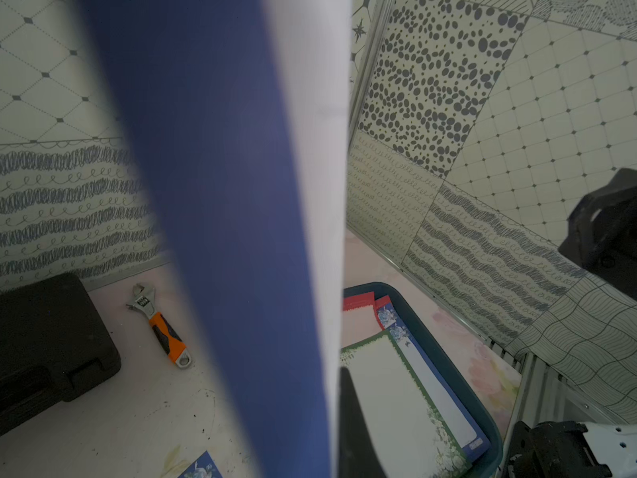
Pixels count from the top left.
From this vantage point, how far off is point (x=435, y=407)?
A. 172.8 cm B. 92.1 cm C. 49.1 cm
C
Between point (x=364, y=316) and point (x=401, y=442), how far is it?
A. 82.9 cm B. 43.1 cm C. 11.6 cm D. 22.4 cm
D
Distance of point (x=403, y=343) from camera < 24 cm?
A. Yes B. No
B
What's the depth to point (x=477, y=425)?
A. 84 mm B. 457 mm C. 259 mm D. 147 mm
B
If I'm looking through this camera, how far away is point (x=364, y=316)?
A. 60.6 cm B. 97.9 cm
A
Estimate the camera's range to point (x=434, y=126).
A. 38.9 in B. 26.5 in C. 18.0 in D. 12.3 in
B
